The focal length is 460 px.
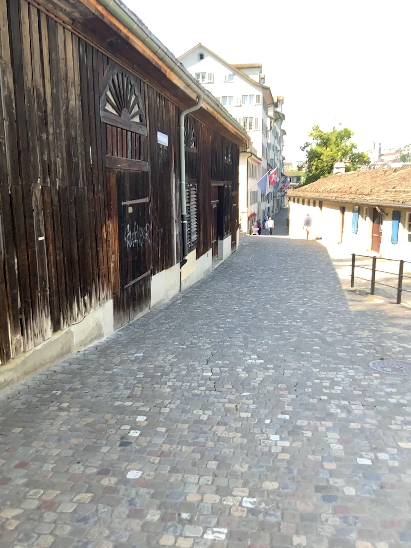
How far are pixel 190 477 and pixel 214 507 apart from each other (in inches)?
14.2

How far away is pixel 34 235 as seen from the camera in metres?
4.87

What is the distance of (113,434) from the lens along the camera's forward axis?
139 inches

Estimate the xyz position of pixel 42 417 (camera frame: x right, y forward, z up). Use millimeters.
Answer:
(-1385, 3859, -1228)

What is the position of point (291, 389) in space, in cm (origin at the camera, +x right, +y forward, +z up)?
(85, 457, -118)

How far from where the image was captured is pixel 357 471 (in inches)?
117

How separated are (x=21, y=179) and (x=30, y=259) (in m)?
0.82

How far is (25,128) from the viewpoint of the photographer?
471 cm

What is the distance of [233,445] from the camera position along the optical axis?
11.1 feet

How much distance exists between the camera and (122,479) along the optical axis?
2.87 metres

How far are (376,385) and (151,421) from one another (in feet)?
7.88

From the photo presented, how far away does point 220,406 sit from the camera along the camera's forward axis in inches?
163

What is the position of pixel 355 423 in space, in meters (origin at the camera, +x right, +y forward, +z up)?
(1.22, 3.74, -1.24)

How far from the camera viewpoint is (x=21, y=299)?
185 inches

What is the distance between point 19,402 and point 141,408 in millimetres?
1147

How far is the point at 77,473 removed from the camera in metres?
2.94

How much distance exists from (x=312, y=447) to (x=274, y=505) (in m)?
0.82
